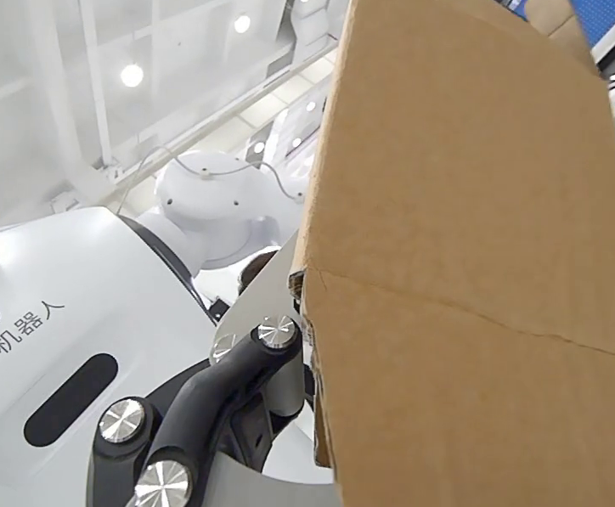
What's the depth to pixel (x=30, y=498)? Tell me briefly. 27.1 centimetres, roughly.
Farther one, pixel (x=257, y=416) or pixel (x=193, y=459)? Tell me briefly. Pixel (x=257, y=416) is deeper.
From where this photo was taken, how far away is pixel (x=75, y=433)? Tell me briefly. Somewhere near 29.1 centimetres.
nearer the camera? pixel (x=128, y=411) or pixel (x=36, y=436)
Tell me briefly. pixel (x=128, y=411)
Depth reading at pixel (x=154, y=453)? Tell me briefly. It's 6.8 centimetres away.
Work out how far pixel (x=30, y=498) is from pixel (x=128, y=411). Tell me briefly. It comes to 26.7 centimetres.
